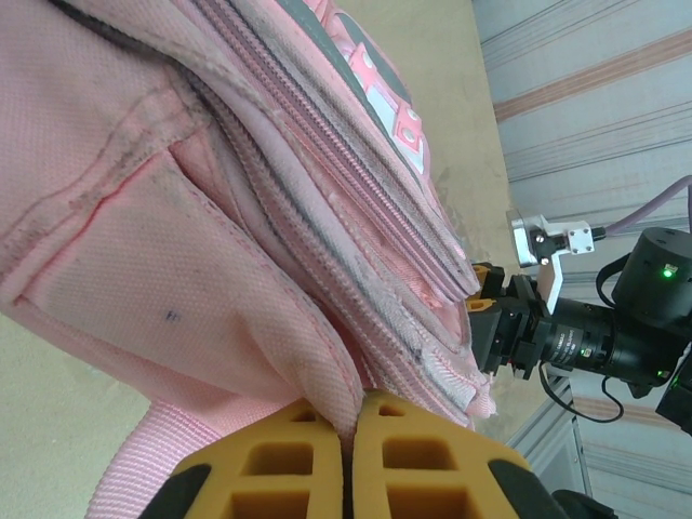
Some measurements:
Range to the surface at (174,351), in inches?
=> Close to 3.5in.
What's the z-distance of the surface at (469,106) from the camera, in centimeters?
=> Roughly 61.5cm.
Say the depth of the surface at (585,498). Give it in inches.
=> Somewhere near 18.4in.
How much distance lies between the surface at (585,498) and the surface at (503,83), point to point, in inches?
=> roughly 23.5in
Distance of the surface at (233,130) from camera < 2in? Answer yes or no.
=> no
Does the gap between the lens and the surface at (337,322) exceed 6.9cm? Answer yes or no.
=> yes
